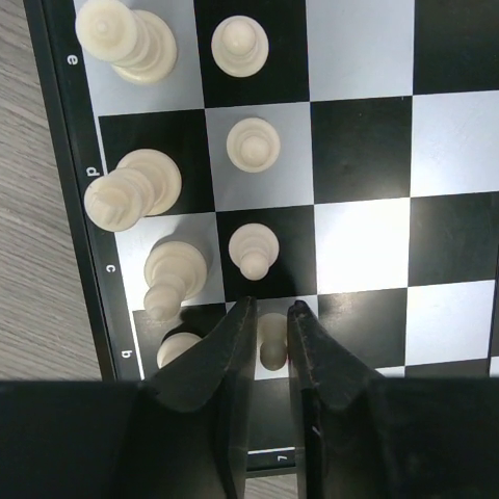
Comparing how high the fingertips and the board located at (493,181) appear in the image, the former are lower.
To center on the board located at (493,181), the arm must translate right.
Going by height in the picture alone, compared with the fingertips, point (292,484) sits lower.
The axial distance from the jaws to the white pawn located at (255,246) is 0.01 metres.
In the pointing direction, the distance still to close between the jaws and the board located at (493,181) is 0.03 metres.
